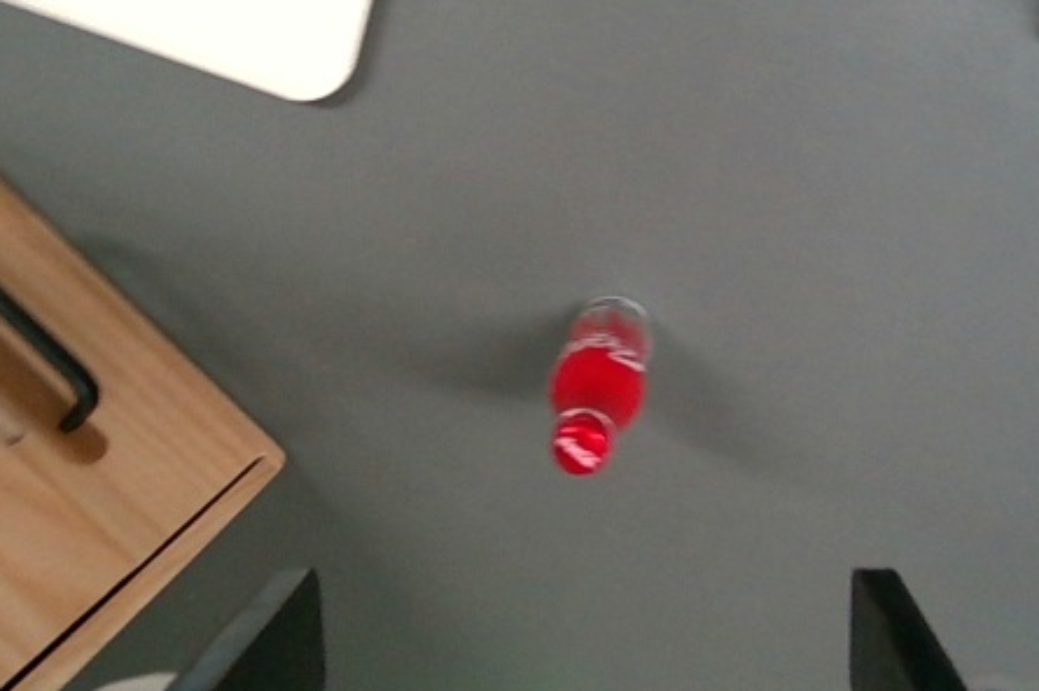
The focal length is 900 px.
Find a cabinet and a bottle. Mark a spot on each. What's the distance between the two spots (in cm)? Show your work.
Cabinet: at (40, 489), depth ≈ 46.3 cm
Bottle: at (596, 384), depth ≈ 48.3 cm
Difference across the image ≈ 29.3 cm
Depth difference = 48.3 - 46.3 = 2.0 cm
Distance = sqrt(difference across the image^2 + depth difference^2) = sqrt(29.3^2 + 2.0^2) = 29.4 cm
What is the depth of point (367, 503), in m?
0.656
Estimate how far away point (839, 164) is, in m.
0.581
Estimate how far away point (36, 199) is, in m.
0.608
